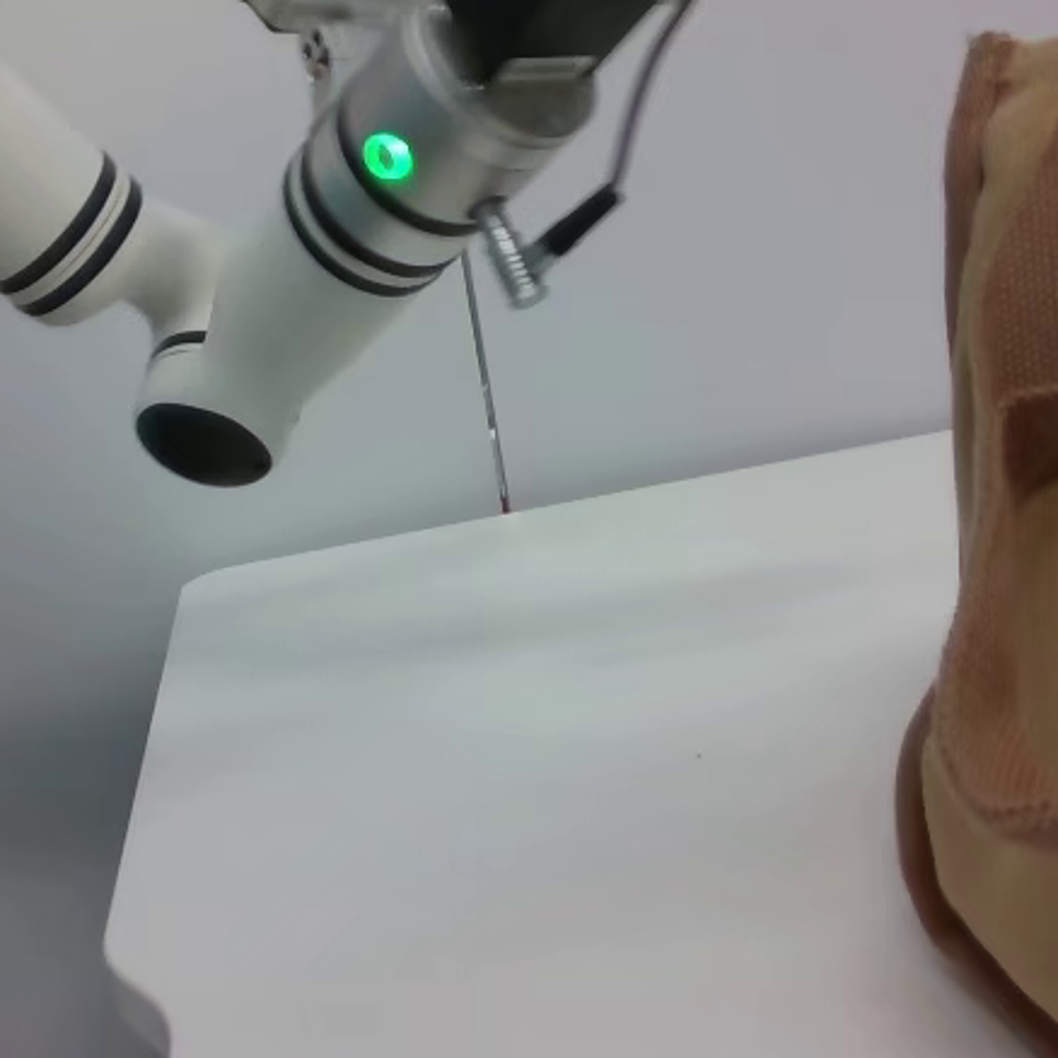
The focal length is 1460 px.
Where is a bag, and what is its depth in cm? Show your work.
Position in the image: (1047, 576)
Opposite edges: (1025, 42), (1025, 996)
Size in pixels = 996 - 42 = 954 px
True size ~ 24.3 cm
Depth = focal length * true size / size in pixels = 1460 * 24.3 / 954 = 37.2 cm
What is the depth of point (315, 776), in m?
0.57
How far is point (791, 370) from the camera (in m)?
0.85
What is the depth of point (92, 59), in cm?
78.5
